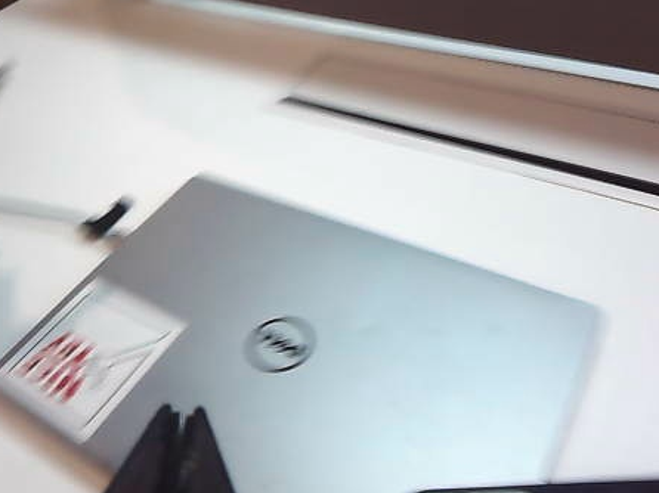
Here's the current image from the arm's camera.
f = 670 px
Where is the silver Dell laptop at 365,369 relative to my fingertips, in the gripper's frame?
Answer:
right 2.9 in / down 8.9 in / forward 8.6 in
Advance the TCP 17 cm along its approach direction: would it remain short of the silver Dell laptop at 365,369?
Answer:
yep
